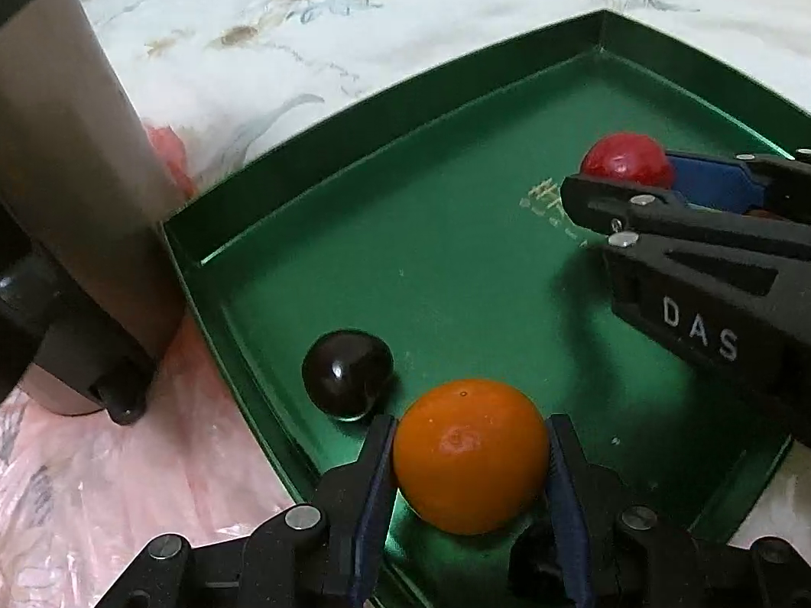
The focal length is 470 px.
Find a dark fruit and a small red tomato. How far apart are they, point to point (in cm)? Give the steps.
Dark fruit: pixel (348, 366), depth ≈ 13.7 cm
Small red tomato: pixel (637, 159), depth ≈ 14.8 cm
Difference in the image plane ≈ 11.6 cm
Depth difference = 14.8 - 13.7 = 1.1 cm
Distance = sqrt(difference in the image plane^2 + depth difference^2) = sqrt(11.6^2 + 1.1^2) = 11.7 cm
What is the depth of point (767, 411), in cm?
6.5
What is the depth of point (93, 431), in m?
0.15
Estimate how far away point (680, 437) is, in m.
0.14
